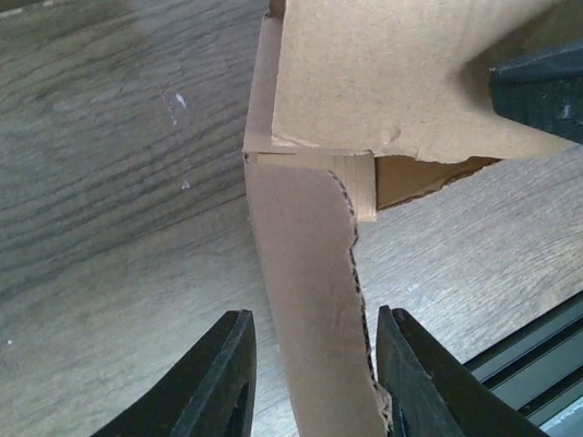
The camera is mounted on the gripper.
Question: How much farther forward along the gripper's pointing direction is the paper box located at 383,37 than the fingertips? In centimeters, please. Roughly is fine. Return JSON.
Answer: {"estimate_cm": 3}

